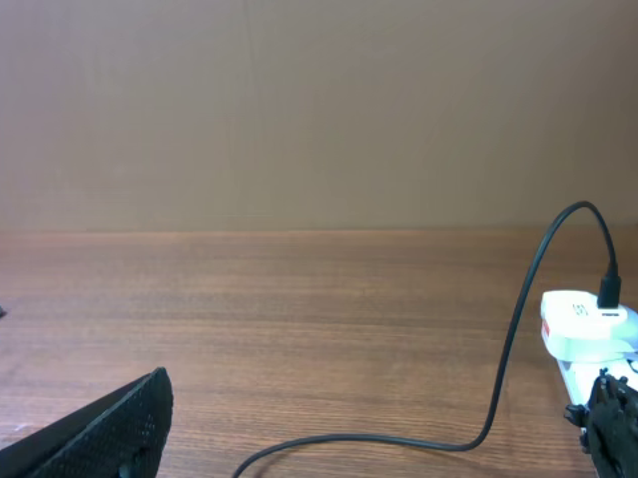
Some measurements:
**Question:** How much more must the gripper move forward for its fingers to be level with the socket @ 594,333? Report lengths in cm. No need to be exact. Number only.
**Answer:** 19

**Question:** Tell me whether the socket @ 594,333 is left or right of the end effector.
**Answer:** right

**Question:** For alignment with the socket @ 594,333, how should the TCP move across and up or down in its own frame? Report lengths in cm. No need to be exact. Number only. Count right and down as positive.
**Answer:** [16, 13]

